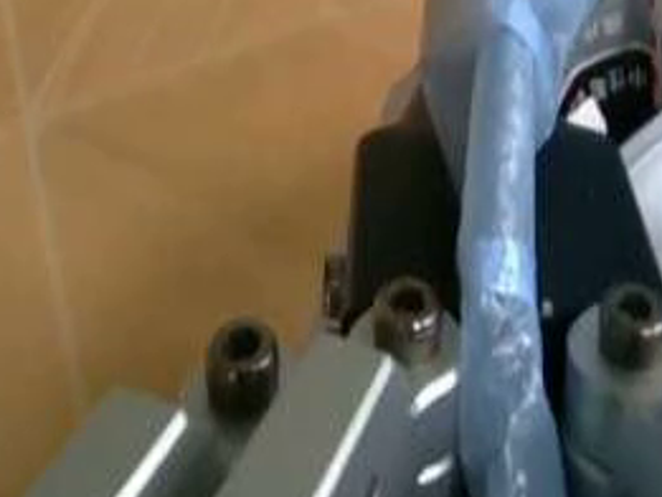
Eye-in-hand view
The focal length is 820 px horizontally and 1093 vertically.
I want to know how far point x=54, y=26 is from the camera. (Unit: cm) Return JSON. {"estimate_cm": 53.0}
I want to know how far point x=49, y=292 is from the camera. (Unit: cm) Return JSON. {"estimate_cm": 46.6}
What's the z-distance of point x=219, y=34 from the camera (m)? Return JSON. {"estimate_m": 0.537}
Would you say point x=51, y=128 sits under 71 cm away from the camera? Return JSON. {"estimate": true}
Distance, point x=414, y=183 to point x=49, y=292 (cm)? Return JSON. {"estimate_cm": 38.3}
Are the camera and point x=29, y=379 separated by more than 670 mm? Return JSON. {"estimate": false}
